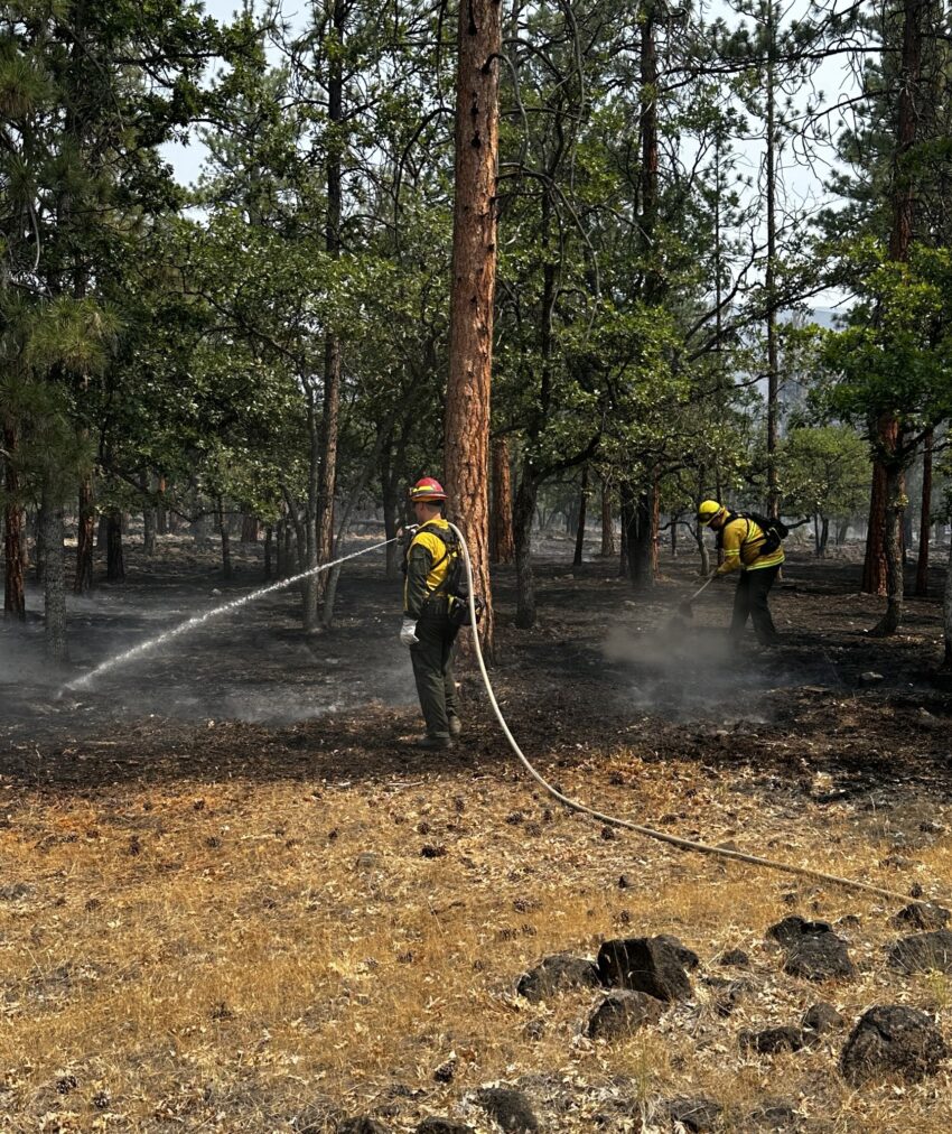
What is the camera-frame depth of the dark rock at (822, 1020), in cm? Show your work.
Opposite edges: (801, 1020), (844, 1020)
Actual size across the line of sight ≈ 16.0 cm
Apparent size = 844 - 801 = 43 px
Focal length ≈ 970 px
Distance = focal length · actual size / apparent size = 970 · 16.0 / 43 = 360.9 cm
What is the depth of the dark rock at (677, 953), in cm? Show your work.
Opposite edges: (659, 934), (696, 969)
Actual size across the line of sight ≈ 21.2 cm
Apparent size = √((696 - 659)² + (969 - 934)²) = 51 px
Distance = focal length · actual size / apparent size = 970 · 21.2 / 51 = 403.2 cm
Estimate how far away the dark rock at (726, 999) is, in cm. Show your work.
Opposite edges: (707, 988), (752, 988)
Actual size across the line of sight ≈ 17.7 cm
Apparent size = 752 - 707 = 45 px
Distance = focal length · actual size / apparent size = 970 · 17.7 / 45 = 381.5 cm
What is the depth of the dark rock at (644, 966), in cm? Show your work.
Opposite edges: (596, 959), (691, 984)
Actual size across the line of sight ≈ 39.4 cm
Apparent size = √((691 - 596)² + (984 - 959)²) = 98 px
Distance = focal length · actual size / apparent size = 970 · 39.4 / 98 = 390.0 cm
